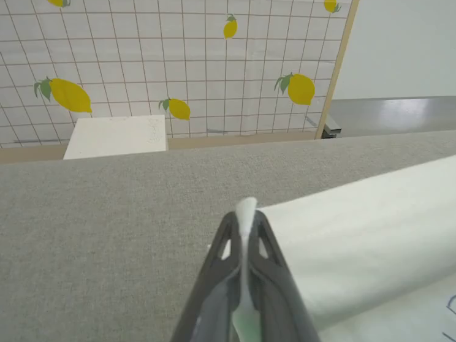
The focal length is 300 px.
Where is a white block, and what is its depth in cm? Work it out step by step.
Position in the image: (115, 136)
Opposite edges: (70, 139), (165, 131)
Apparent size = √((165 - 70)² + (139 - 131)²) = 95 px
Real size ≈ 22.7 cm
Depth = focal length · real size / apparent size = 300 · 22.7 / 95 = 71.7 cm
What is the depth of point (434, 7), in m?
0.91
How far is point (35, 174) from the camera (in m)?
0.31
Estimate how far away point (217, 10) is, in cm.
66.8
